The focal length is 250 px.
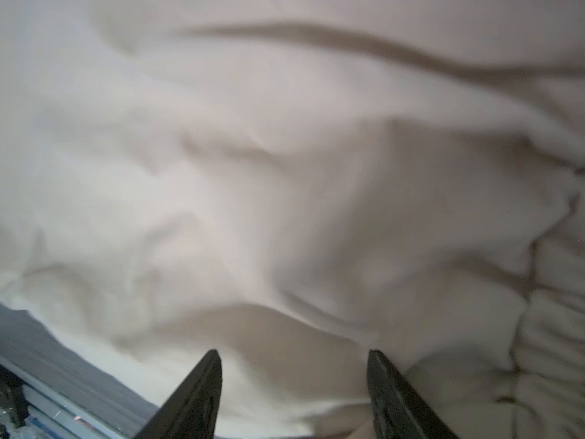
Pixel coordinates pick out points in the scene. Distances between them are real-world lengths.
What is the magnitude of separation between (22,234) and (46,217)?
0.038 m

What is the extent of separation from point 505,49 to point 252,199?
96 mm

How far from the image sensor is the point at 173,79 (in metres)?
0.110

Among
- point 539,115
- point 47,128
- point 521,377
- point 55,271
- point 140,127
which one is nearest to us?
point 539,115

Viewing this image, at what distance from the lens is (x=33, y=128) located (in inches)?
6.06

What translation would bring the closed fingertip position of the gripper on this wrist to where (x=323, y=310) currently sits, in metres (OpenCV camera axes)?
(0.015, -0.012, 0.019)

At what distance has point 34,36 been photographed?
0.454ft

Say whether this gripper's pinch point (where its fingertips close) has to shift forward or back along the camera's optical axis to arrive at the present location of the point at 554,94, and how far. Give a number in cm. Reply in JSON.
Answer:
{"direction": "back", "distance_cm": 2.2}

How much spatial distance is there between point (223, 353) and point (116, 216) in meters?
0.091

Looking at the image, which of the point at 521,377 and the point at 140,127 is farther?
the point at 140,127

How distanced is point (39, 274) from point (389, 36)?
0.841 ft

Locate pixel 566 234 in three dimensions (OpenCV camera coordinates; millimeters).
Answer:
(91, 5, 81)

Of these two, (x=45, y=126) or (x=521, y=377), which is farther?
(x=45, y=126)

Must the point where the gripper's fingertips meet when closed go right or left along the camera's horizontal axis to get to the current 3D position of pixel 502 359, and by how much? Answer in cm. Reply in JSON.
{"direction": "right", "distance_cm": 8.1}

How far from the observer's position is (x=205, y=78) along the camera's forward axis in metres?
0.105

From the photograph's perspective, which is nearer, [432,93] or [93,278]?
[432,93]

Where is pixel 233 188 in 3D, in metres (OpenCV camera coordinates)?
(-0.026, -0.013, 0.108)

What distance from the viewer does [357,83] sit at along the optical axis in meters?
0.086

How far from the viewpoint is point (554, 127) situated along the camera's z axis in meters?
0.073

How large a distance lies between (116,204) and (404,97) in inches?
5.79

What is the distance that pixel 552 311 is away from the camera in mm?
84

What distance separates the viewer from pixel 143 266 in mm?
137

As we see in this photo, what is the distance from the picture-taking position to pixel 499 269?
0.092 meters

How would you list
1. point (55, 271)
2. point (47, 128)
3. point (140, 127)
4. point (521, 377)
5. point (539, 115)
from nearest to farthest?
point (539, 115)
point (521, 377)
point (140, 127)
point (47, 128)
point (55, 271)

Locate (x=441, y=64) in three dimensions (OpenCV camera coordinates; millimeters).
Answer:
(48, -46, 79)

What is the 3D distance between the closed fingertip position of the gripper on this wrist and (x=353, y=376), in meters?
0.042

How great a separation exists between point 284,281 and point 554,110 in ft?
0.351
